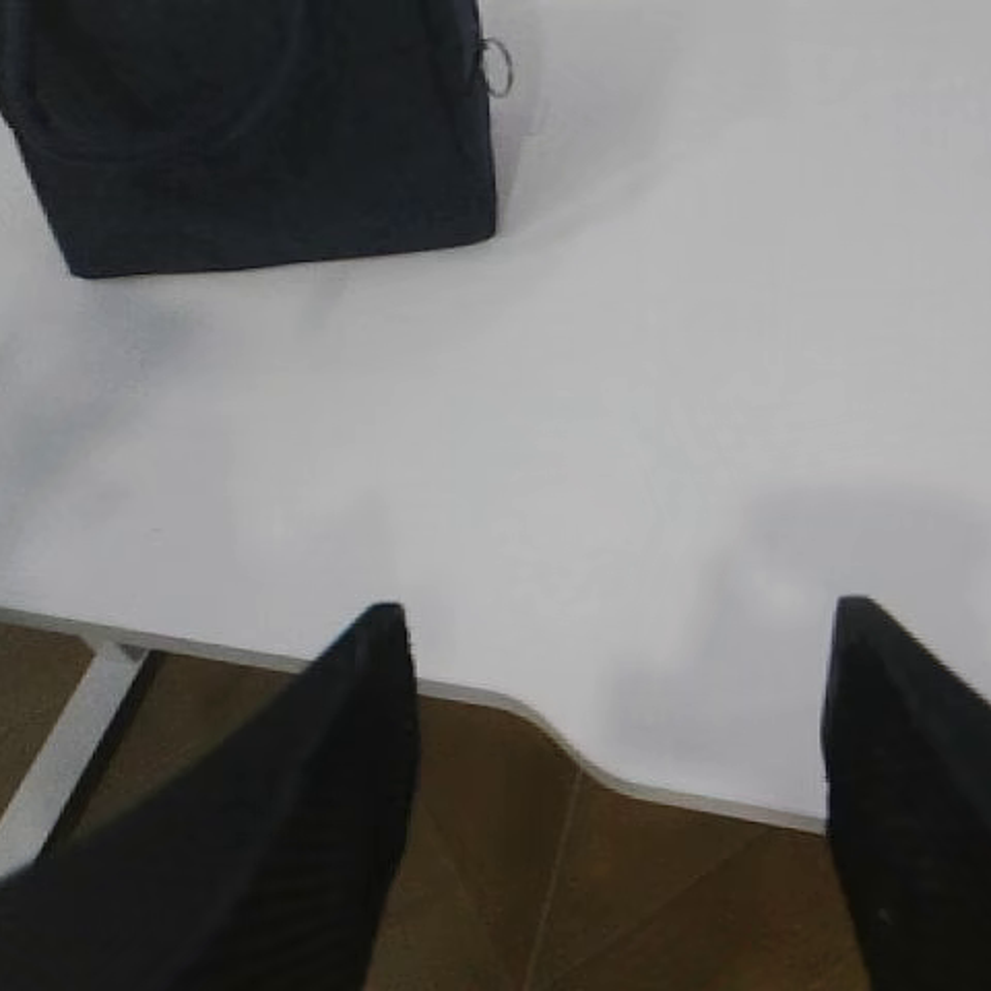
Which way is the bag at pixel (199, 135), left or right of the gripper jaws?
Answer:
Left.
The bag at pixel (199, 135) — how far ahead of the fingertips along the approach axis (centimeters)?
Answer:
40.2 centimeters.
